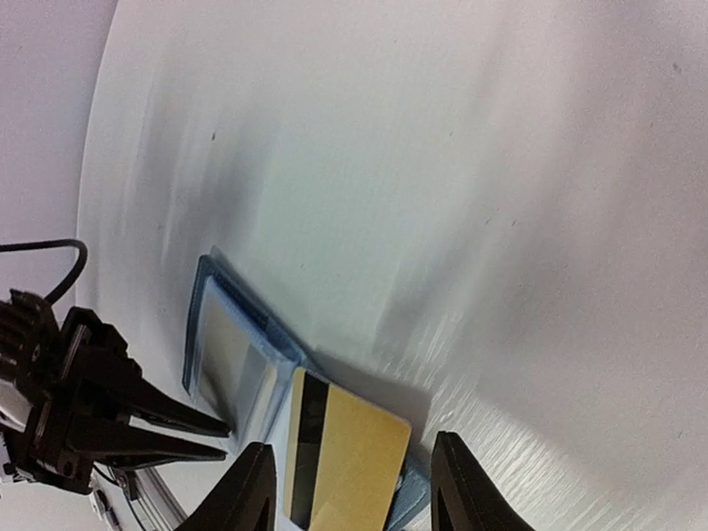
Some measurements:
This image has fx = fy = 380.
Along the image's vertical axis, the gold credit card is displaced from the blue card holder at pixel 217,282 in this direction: down.
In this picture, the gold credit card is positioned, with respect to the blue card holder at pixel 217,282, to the right.
